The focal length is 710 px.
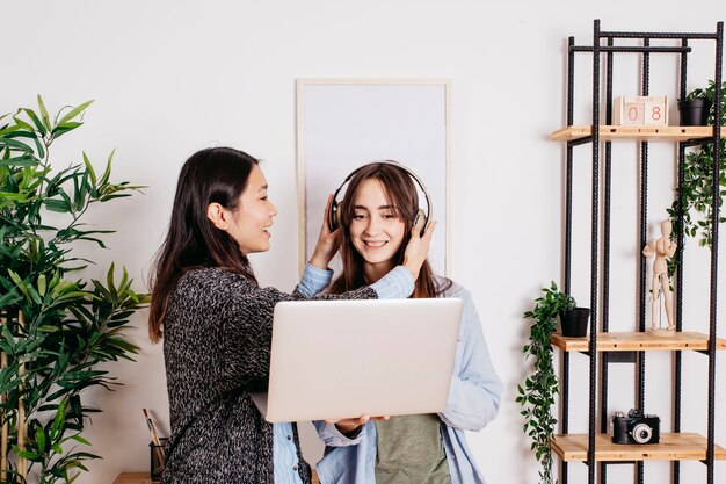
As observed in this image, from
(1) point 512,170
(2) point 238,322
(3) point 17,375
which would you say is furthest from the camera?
(1) point 512,170

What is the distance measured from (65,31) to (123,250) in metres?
0.77

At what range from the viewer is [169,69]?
2432 millimetres

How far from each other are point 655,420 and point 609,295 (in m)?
0.45

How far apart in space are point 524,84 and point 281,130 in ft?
2.85

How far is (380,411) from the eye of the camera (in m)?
1.21

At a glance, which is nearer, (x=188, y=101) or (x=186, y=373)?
(x=186, y=373)

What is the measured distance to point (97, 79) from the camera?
243 centimetres

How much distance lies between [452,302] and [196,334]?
0.49 meters

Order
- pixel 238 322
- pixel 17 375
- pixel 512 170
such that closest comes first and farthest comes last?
pixel 238 322
pixel 17 375
pixel 512 170

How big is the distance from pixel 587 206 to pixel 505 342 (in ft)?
1.87

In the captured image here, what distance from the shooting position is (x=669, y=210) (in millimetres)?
2516

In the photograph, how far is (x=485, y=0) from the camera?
249 cm

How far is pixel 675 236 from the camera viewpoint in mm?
2521

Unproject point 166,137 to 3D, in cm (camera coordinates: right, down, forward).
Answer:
(-67, -36, 243)

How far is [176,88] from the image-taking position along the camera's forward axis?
243 cm

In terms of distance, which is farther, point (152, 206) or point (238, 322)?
point (152, 206)

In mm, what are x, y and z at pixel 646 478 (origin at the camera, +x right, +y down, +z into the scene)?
(1028, 858, 2586)

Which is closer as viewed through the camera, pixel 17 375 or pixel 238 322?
pixel 238 322

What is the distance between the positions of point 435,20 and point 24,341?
1681 millimetres

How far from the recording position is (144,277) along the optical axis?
8.02 ft

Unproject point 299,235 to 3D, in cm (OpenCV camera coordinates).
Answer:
(-22, -2, 245)

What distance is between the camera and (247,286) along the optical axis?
4.32ft
